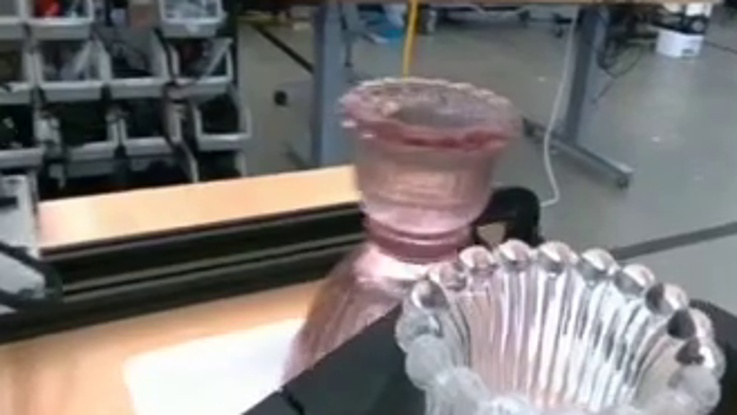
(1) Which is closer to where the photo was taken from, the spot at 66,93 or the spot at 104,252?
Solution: spot at 104,252
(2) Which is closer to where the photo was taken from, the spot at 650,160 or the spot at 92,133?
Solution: spot at 92,133
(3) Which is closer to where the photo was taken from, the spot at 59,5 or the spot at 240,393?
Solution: spot at 240,393
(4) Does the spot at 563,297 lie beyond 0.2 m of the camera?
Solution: no
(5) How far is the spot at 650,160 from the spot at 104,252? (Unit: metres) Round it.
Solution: 3.0
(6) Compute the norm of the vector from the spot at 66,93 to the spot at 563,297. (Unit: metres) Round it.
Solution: 2.0
